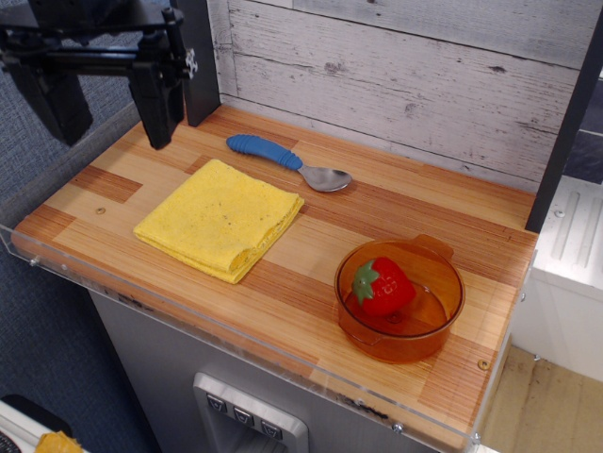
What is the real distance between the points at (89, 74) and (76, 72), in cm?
0.6
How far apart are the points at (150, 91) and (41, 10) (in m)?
0.055
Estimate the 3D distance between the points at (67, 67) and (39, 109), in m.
0.028
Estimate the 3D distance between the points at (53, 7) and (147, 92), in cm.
5.1
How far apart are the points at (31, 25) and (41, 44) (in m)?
0.023
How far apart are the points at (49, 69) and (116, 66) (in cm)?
3.7
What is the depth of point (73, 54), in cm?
27.3
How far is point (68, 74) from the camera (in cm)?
27.7
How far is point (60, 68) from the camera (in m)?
0.275
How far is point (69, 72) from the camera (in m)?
0.276
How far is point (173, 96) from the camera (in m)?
0.292
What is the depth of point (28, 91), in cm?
27.7
